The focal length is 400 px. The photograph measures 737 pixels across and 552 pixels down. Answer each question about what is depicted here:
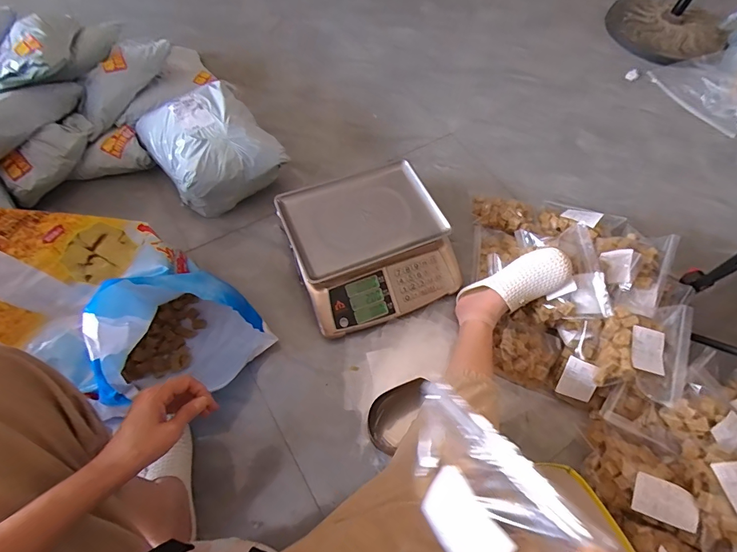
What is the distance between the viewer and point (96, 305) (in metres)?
0.554

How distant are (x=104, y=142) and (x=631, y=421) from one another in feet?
4.077

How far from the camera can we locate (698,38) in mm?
1318

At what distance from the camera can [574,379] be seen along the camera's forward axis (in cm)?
75.5

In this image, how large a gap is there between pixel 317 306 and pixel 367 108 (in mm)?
645

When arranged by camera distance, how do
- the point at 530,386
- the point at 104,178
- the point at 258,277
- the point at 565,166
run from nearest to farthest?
the point at 530,386 → the point at 258,277 → the point at 104,178 → the point at 565,166

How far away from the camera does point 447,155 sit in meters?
1.104

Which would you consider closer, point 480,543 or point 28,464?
point 480,543

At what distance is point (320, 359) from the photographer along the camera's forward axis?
821mm

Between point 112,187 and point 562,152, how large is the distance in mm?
1192

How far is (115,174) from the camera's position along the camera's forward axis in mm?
990

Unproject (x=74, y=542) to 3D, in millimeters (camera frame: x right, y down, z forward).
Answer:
(-281, 254, 370)

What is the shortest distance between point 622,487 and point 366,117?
3.330ft

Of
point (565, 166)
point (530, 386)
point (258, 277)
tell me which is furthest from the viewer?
point (565, 166)

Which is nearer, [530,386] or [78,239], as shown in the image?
[78,239]

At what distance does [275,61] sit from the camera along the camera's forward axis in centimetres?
120.4

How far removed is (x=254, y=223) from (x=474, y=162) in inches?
23.99

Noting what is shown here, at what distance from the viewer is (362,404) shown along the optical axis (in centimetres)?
78.1

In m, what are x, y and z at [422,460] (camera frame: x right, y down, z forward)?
(0.054, 0.185, 0.399)

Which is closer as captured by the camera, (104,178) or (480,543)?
(480,543)

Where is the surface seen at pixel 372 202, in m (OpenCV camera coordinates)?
(0.007, -0.155, 0.849)

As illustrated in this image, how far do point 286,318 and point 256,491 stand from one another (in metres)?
0.329

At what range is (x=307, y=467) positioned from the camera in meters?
0.738
